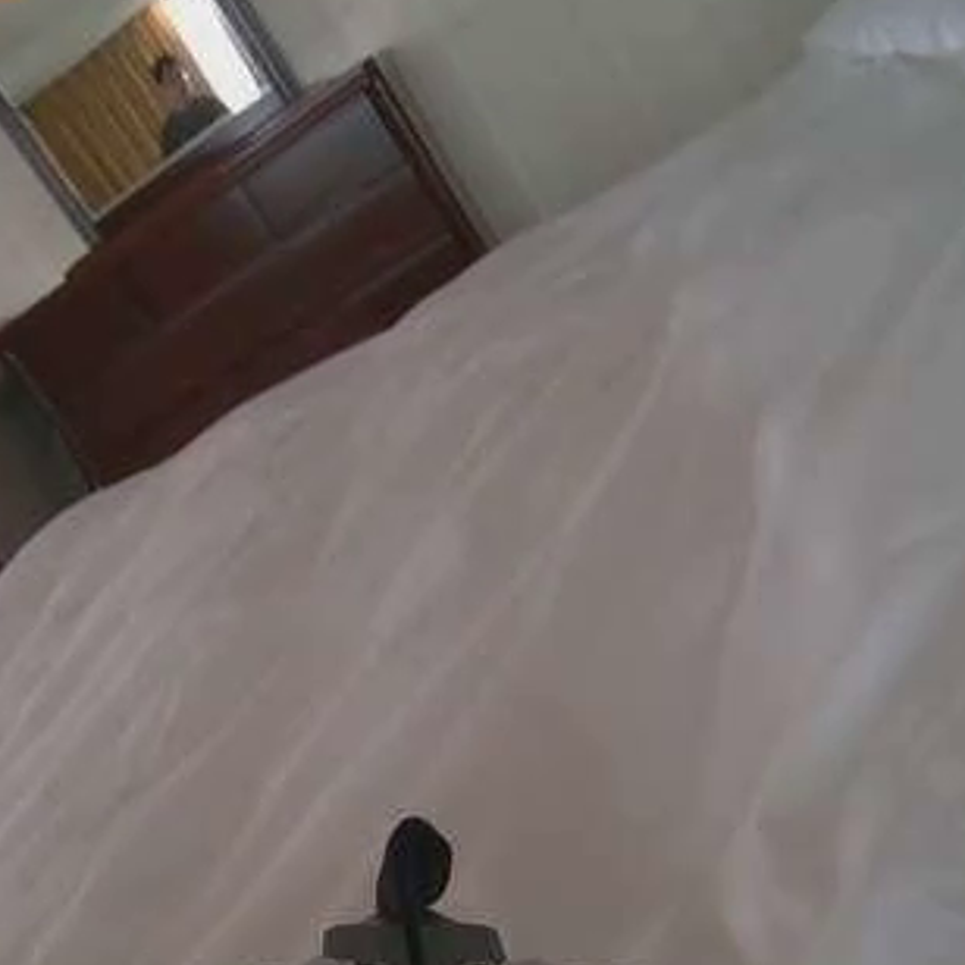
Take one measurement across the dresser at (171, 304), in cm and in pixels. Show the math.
True size ≈ 114.0 cm
Opposite edges: (31, 387), (431, 152)
Apparent size = sqrt((431 - 31)^2 + (387 - 152)^2) = 464 px
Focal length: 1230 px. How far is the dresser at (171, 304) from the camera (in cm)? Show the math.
Depth = focal length * true size / apparent size = 1230 * 114.0 / 464 = 302.2 cm
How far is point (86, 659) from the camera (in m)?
1.006
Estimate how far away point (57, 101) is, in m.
3.187
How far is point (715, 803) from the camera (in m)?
0.423
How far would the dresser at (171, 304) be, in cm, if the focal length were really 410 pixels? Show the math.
Depth = focal length * true size / apparent size = 410 * 114.0 / 464 = 100.7 cm
